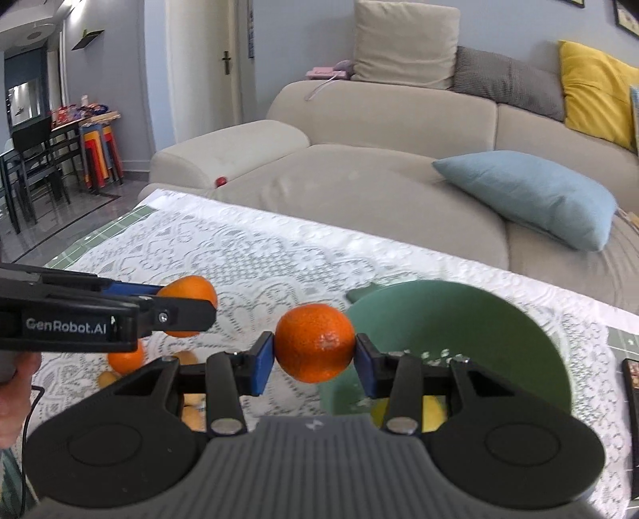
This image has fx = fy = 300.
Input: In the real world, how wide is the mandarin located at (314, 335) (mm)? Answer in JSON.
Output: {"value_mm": 35}
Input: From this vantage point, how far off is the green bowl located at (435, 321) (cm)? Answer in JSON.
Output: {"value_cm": 27}
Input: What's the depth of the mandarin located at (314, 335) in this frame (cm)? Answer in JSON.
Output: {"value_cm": 12}
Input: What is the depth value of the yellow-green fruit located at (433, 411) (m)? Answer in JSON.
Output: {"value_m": 0.17}
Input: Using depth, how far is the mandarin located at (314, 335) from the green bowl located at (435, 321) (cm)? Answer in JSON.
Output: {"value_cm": 19}
